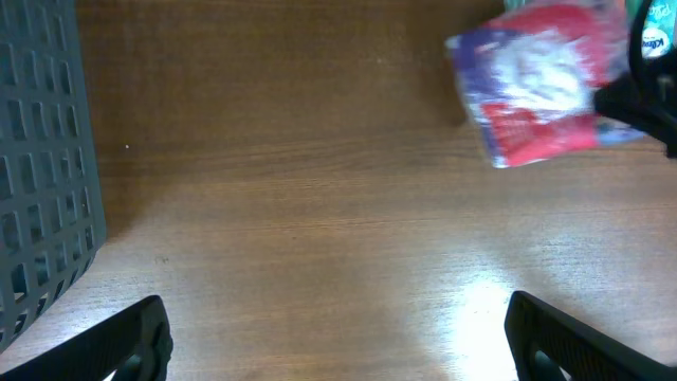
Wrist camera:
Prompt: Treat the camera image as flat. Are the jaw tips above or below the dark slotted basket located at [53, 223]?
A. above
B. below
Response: B

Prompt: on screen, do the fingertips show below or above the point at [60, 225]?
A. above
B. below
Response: B

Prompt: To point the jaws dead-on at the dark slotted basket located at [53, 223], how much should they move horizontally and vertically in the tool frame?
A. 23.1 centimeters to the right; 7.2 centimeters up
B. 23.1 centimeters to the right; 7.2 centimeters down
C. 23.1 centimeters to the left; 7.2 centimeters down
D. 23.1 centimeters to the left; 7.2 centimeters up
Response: C

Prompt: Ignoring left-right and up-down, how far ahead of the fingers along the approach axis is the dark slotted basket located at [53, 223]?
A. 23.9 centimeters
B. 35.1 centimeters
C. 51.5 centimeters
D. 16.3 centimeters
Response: D

